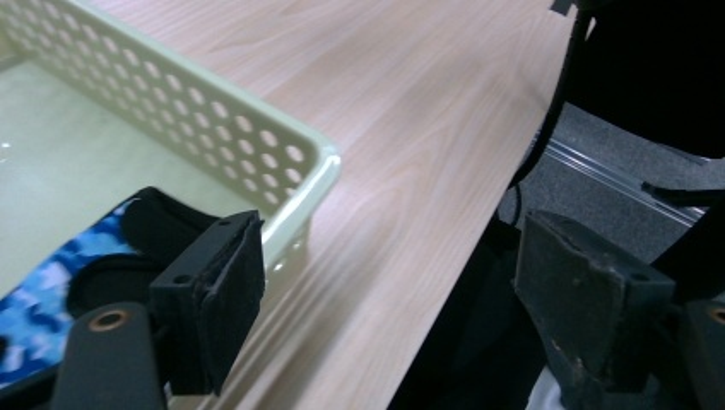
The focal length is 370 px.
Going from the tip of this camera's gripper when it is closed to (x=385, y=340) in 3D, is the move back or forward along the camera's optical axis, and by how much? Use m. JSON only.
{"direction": "forward", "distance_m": 0.087}

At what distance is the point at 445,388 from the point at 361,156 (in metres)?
0.219

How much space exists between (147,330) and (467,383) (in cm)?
30.4

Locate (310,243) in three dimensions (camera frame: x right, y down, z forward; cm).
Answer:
(-3.2, 2.3, 22.5)

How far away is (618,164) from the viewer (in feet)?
3.558

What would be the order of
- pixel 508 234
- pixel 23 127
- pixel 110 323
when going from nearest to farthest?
pixel 110 323
pixel 23 127
pixel 508 234

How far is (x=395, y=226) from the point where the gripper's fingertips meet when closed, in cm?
12.7

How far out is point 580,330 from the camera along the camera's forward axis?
75 millimetres

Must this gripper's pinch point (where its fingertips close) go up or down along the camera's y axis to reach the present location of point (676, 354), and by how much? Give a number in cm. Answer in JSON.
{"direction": "down", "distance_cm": 1.7}

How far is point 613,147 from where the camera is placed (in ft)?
3.683

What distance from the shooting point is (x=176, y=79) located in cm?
18.6

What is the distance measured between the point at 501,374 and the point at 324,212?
19.5cm

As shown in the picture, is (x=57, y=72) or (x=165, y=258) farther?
(x=57, y=72)

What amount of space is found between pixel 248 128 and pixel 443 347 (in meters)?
0.256

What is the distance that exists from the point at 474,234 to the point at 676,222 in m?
1.086

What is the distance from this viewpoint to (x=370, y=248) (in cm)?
22.9

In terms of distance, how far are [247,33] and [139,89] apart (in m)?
0.148

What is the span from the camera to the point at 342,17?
36.5 cm

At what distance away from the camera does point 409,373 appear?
344mm

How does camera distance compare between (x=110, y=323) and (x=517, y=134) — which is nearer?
(x=110, y=323)

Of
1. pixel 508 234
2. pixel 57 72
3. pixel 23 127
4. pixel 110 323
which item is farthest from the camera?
pixel 508 234

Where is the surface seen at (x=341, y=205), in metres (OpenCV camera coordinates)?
(-0.014, 0.000, 0.243)

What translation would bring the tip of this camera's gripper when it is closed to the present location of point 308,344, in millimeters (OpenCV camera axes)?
(-38, 65, 79)

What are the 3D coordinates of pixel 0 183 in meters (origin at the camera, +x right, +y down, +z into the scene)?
(-0.213, -0.013, 0.217)

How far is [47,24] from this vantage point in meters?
0.224

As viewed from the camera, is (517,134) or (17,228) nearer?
(17,228)

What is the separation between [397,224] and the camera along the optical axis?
0.792 feet
